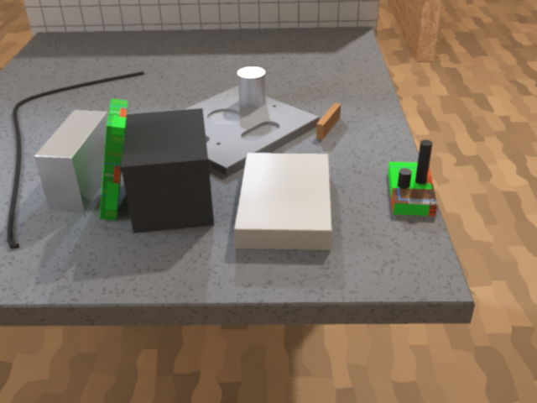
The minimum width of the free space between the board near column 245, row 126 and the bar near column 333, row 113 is 1.2 centimetres.
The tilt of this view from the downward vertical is 55 deg.
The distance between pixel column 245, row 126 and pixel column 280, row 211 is 23.1 centimetres.
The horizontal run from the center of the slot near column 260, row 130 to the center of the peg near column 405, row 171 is 22.6 centimetres.
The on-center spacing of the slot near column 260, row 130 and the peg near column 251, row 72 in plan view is 9.2 centimetres.
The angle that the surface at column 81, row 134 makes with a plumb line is 89 deg.
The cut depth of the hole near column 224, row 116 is 0.4 centimetres.
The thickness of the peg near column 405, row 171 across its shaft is 1.5 centimetres.
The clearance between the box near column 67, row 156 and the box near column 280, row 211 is 17.7 centimetres.
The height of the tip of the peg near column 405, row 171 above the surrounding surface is 1.9 centimetres.
